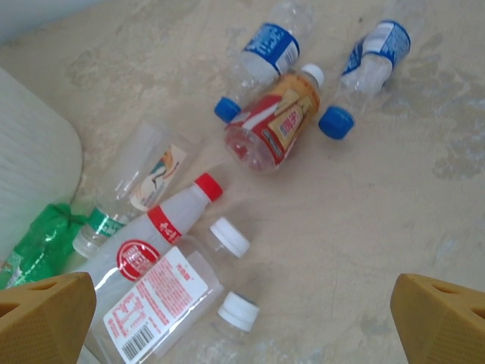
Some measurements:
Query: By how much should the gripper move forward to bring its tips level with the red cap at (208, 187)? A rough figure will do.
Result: about 8 inches
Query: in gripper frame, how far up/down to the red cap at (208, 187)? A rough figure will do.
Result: down 3 inches
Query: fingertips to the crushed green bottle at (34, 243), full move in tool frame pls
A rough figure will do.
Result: left 9 inches, down 5 inches, forward 7 inches
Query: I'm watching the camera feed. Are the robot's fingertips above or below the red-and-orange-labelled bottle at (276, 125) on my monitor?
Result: below
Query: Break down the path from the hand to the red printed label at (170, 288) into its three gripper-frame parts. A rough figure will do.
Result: left 2 inches, down 5 inches, forward 5 inches
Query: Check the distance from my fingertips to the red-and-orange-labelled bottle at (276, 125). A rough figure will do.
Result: about 8 inches
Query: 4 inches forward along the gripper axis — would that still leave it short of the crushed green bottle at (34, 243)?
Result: yes
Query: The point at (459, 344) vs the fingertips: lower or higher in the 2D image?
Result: lower
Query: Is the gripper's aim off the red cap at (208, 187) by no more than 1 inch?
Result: no
